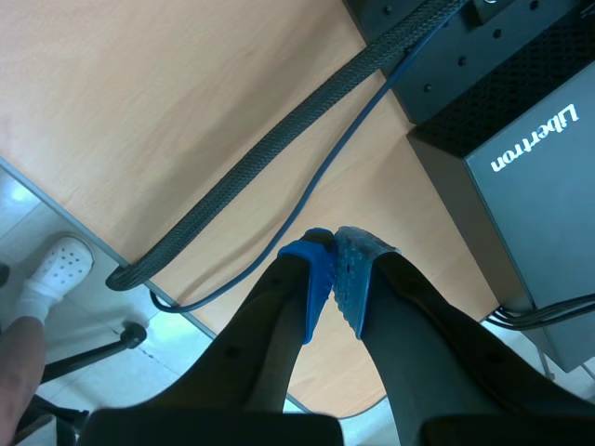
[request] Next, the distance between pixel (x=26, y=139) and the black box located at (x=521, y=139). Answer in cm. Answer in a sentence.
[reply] The segment joining pixel (x=26, y=139) and the black box located at (x=521, y=139) has a length of 30.8 cm.
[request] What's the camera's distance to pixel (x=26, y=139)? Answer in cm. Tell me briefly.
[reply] The camera sees pixel (x=26, y=139) at a depth of 23.3 cm.
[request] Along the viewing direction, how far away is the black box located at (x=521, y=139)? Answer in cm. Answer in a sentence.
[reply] The camera sees the black box located at (x=521, y=139) at a depth of 21.5 cm.
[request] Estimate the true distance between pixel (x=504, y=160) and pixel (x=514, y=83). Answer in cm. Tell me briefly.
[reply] The Euclidean distance from pixel (x=504, y=160) to pixel (x=514, y=83) measures 5.9 cm.
